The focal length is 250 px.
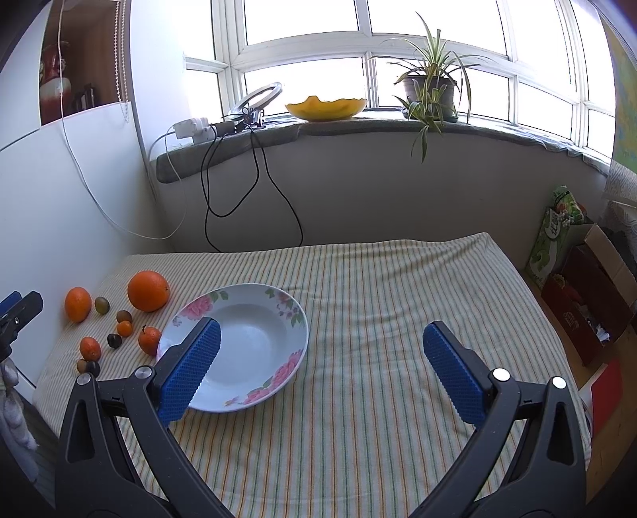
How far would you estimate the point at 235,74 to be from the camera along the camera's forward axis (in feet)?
3.210

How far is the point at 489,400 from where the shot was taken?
52 millimetres

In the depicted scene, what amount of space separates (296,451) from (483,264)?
0.346 meters

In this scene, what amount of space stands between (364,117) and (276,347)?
525mm

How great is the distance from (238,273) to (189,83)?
93.3 cm

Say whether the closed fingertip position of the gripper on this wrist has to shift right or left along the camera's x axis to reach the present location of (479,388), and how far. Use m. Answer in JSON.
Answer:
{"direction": "right", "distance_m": 0.049}

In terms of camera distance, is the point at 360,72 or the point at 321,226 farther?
the point at 360,72

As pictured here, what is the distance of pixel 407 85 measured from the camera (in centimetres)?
39.4

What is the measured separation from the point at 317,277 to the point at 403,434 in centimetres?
24.0

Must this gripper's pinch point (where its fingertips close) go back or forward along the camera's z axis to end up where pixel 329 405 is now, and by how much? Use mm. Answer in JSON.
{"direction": "forward", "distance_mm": 64}

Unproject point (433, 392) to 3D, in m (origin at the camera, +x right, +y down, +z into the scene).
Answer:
(0.106, 0.131, 0.185)

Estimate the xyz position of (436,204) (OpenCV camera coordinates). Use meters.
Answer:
(0.280, -0.115, 0.540)

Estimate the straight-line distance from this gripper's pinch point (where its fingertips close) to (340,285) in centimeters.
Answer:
20.7

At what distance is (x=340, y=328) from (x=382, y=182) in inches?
14.64

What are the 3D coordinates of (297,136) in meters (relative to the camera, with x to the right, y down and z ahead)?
(-0.049, -0.250, 0.486)

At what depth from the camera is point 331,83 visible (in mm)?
1036

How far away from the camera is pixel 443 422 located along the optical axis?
0.158 meters

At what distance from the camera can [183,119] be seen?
2.200 feet

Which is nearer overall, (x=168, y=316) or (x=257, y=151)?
(x=168, y=316)

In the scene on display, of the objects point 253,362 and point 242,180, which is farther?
point 242,180

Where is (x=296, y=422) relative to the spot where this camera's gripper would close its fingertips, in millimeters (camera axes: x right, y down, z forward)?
(-22, 115, 52)

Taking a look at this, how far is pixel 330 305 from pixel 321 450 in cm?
18.0

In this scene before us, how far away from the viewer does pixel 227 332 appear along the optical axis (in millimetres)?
275

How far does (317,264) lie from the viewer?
379 millimetres

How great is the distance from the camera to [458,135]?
1.456ft

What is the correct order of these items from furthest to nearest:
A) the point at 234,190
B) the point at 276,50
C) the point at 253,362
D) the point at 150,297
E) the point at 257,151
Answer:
1. the point at 276,50
2. the point at 234,190
3. the point at 257,151
4. the point at 150,297
5. the point at 253,362

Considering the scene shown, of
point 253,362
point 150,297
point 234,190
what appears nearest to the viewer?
point 253,362
